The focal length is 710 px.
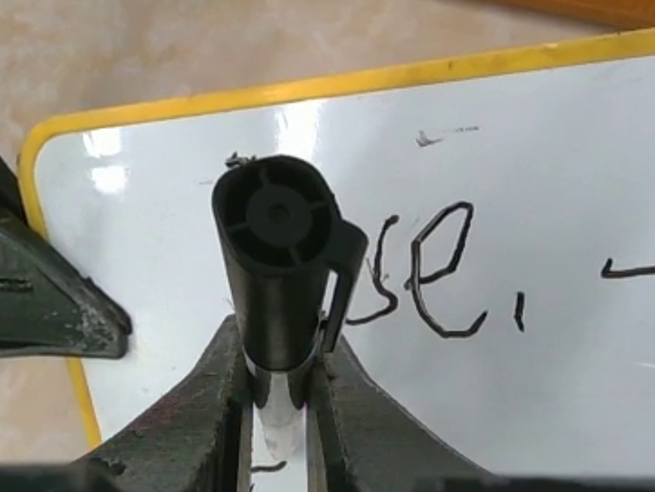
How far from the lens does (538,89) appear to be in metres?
0.166

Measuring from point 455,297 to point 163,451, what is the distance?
119mm

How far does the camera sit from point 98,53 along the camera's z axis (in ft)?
1.449

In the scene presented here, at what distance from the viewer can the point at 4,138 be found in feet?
1.448

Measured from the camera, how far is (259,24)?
405 millimetres

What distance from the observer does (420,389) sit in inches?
7.88

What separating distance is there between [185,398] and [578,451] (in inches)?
5.01

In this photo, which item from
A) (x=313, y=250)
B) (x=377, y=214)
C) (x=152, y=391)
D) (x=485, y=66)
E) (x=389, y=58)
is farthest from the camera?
(x=389, y=58)

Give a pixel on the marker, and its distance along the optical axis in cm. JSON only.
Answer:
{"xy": [277, 248], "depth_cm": 8.3}

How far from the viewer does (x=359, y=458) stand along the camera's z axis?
0.084m

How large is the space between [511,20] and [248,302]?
0.300 meters

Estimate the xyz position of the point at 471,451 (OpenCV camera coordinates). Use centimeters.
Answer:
(4.0, 5.7, 20.0)

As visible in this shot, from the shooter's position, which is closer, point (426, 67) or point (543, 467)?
point (426, 67)

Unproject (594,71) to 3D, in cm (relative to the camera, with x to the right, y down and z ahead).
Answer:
(6.0, -4.0, 16.1)

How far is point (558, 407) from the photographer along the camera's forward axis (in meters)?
0.189

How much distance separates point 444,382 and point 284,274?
12.6 centimetres

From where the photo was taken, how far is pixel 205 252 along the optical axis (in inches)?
8.23

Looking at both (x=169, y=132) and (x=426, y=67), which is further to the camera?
(x=169, y=132)
